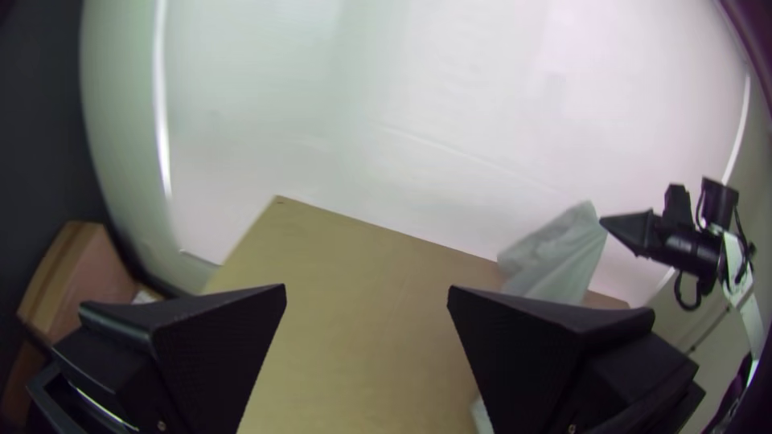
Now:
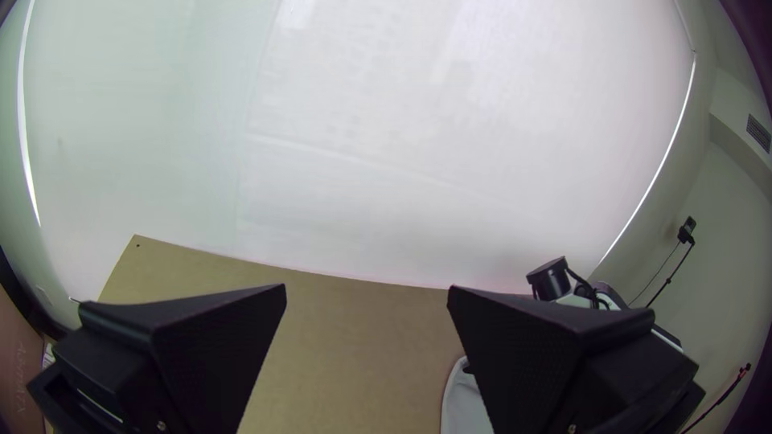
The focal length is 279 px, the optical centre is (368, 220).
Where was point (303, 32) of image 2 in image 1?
[434, 53]
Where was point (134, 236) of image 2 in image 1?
[275, 196]
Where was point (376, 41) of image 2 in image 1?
[486, 63]
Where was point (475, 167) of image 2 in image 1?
[559, 165]
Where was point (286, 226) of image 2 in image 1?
[412, 198]
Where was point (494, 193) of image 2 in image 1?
[573, 189]
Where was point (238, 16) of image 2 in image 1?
[385, 36]
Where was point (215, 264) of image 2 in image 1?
[349, 223]
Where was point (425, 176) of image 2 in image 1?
[521, 169]
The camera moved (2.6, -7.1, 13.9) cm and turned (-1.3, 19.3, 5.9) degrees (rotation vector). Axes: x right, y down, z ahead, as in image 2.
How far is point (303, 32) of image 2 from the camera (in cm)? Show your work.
In image 1: (434, 53)
Lens distortion: too large to triangulate
Depth ≈ 29.8 cm
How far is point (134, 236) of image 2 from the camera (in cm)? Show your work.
In image 1: (275, 196)
Lens distortion: too large to triangulate
Depth ≈ 39.6 cm
